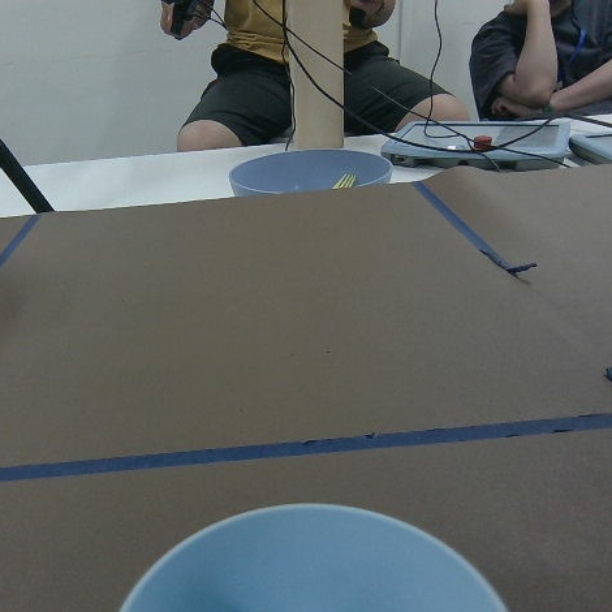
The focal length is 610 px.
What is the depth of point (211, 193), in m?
1.008
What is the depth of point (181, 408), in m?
0.325
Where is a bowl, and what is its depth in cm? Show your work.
Position in the image: (301, 169)
Opposite edges: (229, 177), (389, 162)
Apparent span = √((389 - 229)² + (177 - 162)²) = 161 px
Real span ≈ 19.7 cm
Depth = focal length · real span / apparent span = 610 · 19.7 / 161 = 74.6 cm
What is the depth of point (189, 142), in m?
1.304
